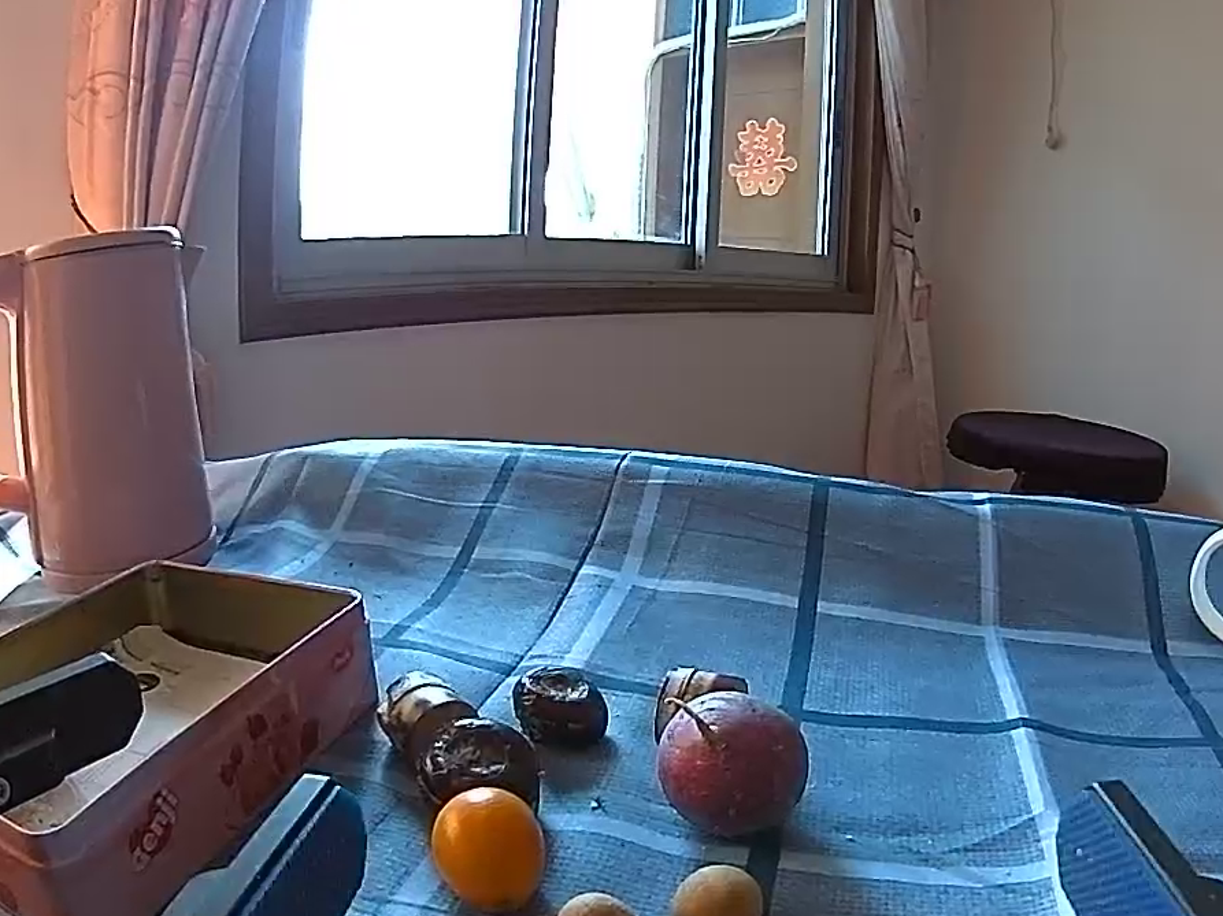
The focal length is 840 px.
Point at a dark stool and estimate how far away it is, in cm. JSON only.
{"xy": [1059, 455], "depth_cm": 194.8}
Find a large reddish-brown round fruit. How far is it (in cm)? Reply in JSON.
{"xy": [733, 763], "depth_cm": 26.3}
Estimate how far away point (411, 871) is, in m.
0.25
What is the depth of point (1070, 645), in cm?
43.2
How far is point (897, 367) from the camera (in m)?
2.45
